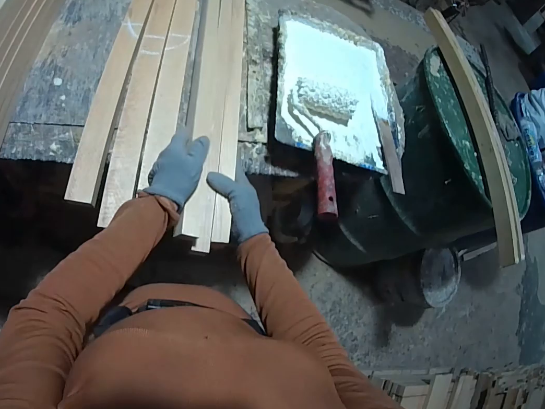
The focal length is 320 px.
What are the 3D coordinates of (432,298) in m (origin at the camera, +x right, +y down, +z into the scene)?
(0.726, 0.400, 1.246)

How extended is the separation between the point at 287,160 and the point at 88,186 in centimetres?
34.8

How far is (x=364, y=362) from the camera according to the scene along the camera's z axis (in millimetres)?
1506

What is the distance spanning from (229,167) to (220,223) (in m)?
0.087

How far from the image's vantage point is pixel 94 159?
1.419 feet

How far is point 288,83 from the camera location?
22.34 inches

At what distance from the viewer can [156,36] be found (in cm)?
53.2

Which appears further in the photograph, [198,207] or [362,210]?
[362,210]

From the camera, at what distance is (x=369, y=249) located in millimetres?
1215

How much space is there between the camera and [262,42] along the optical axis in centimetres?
65.2

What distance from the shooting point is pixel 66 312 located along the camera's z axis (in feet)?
0.881

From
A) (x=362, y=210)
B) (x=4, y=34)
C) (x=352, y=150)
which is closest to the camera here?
(x=4, y=34)

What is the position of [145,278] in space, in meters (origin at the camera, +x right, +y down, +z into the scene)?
(-0.502, 0.305, 1.192)

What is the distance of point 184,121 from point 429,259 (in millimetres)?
1186

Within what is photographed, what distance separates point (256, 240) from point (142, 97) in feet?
0.993

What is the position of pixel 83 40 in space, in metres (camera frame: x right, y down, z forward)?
(-0.372, -0.345, 0.513)

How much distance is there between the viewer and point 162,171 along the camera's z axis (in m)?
0.396

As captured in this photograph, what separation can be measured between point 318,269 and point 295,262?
0.138 metres

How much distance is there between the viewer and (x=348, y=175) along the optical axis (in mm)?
632

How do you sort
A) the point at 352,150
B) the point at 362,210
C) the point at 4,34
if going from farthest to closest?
the point at 362,210 → the point at 352,150 → the point at 4,34

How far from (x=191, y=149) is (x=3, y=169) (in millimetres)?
897

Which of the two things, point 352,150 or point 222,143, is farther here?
point 352,150
